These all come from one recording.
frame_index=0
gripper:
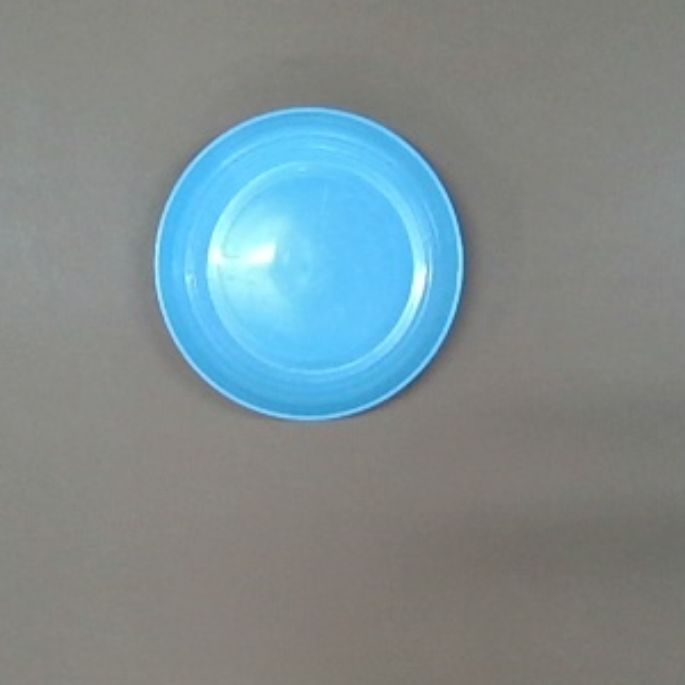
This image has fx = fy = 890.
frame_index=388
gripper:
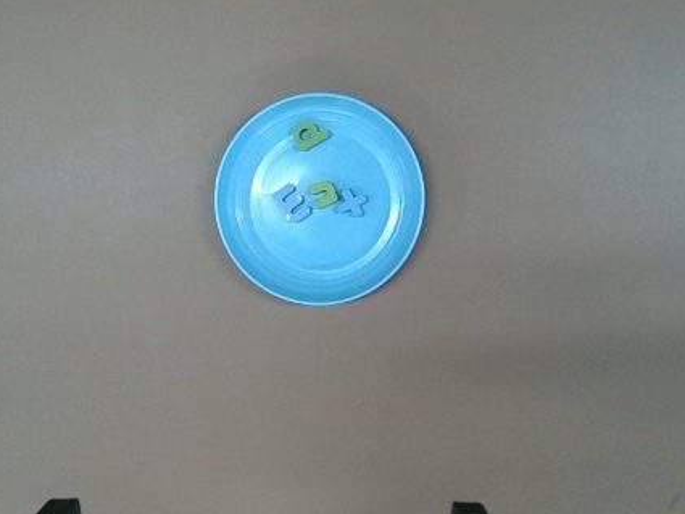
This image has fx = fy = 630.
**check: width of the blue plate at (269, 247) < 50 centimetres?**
Yes

